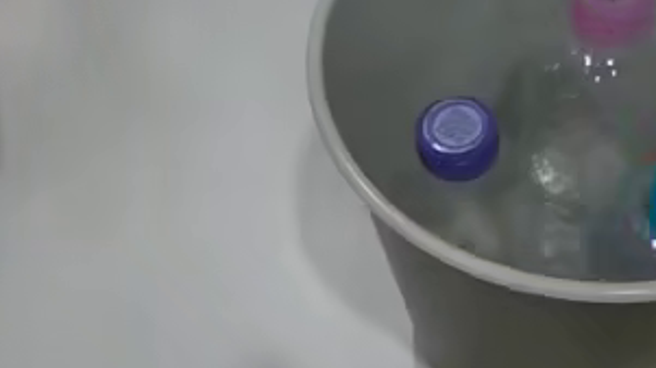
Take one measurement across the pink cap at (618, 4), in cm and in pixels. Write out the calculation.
True size ≈ 3.0 cm
Edges: (574, 4), (654, 4)
Size in the image = 654 - 574 = 80 px
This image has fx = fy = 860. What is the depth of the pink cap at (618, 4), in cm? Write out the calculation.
Depth = focal length · true size / size in the image = 860 · 3.0 / 80 = 32.2 cm
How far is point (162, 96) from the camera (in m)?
0.607
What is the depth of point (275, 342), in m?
0.512
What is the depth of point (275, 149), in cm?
57.7
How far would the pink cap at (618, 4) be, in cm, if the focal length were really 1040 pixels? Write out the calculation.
Depth = focal length · true size / size in the image = 1040 · 3.0 / 80 = 39.0 cm
